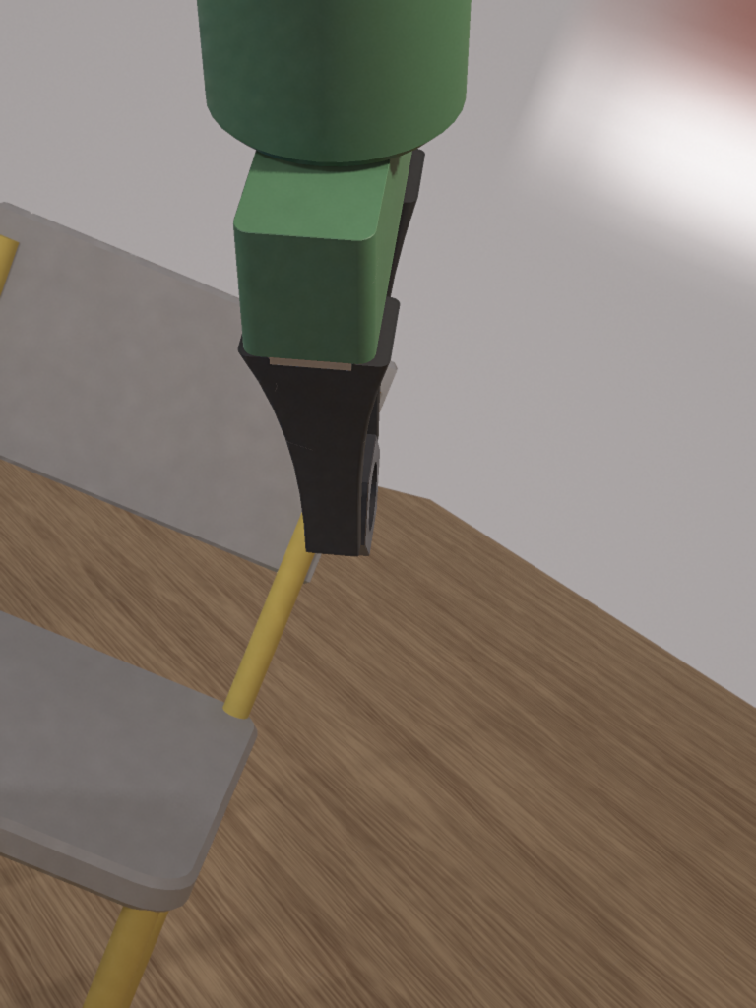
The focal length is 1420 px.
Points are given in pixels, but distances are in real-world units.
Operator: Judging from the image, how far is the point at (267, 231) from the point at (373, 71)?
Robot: 0.04 metres
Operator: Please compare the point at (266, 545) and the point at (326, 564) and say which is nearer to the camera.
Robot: The point at (266, 545)
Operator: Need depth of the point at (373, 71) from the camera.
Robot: 0.28 metres
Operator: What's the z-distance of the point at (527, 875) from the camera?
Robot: 2.56 metres
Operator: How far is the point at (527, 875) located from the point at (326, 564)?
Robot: 1.74 metres
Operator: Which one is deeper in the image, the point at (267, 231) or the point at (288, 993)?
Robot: The point at (288, 993)
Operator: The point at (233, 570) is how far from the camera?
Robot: 3.72 metres
